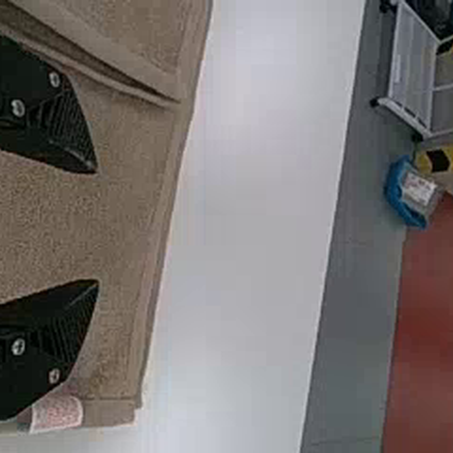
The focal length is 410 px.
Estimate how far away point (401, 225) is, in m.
2.030
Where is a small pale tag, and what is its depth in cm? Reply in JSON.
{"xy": [57, 410], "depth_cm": 22.5}
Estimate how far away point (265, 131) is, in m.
0.366
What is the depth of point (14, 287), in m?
0.234
